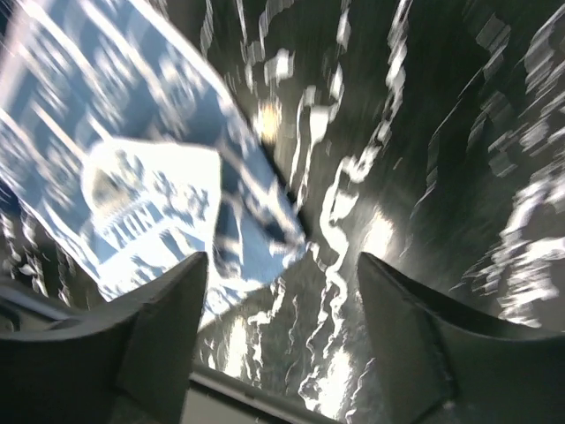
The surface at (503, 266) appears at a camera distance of 23.2 centimetres.
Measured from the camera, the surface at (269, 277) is 26.5 centimetres away.
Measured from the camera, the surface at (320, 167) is 25.4 centimetres away.
